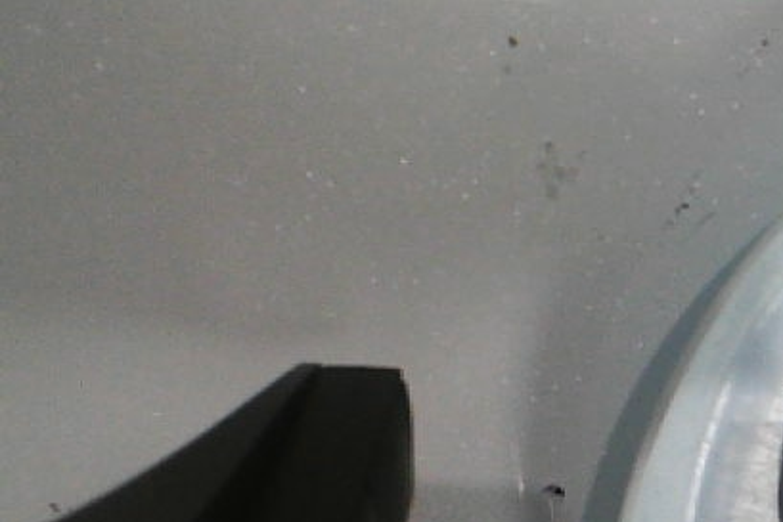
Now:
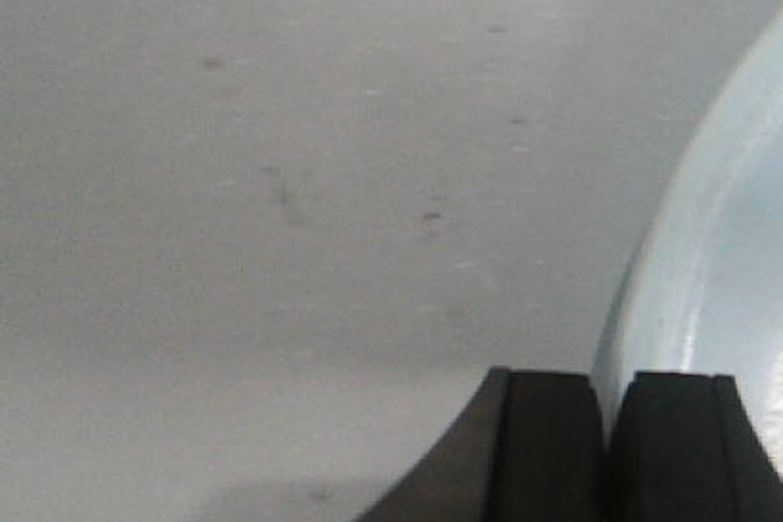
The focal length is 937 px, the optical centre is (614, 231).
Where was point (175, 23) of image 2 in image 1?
[519, 10]
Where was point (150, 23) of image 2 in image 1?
[498, 7]
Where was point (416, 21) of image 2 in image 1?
[726, 37]
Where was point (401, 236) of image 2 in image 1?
[675, 228]
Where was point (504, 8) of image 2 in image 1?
out of view
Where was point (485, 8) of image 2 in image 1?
out of view
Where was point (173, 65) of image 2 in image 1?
[510, 47]
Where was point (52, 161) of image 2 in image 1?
[389, 118]
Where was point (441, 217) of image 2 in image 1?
[713, 215]
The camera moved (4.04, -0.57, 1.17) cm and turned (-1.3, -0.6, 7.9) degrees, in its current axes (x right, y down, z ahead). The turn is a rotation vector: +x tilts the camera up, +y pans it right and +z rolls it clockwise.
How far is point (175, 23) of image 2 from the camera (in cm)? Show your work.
Same point in image 1: (519, 10)
Lens distortion: small
With the camera's turn undone = (519, 10) rotated by (1.3, 0.6, -7.9) degrees = (497, 2)
Shift in x = 497 - 175 = 322 px
Pixels from centre = 497 - 614 = -117 px
Depth = (focal length * move right - pixels from centre * move ahead) / shift = (937 * 4.04 - (-117) * 1.17) / 322 = (3785.48 - (-136.89)) / 322 = 3922.37 / 322 = 12.2 cm
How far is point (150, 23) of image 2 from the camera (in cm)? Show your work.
Same point in image 1: (498, 7)
Lens distortion: small
With the camera's turn undone = (498, 7) rotated by (1.3, 0.6, -7.9) degrees = (476, 2)
Shift in x = 476 - 150 = 326 px
Pixels from centre = 476 - 614 = -138 px
Depth = (focal length * move right - pixels from centre * move ahead) / shift = (937 * 4.04 - (-138) * 1.17) / 326 = (3785.48 - (-161.46)) / 326 = 3946.94 / 326 = 12.1 cm
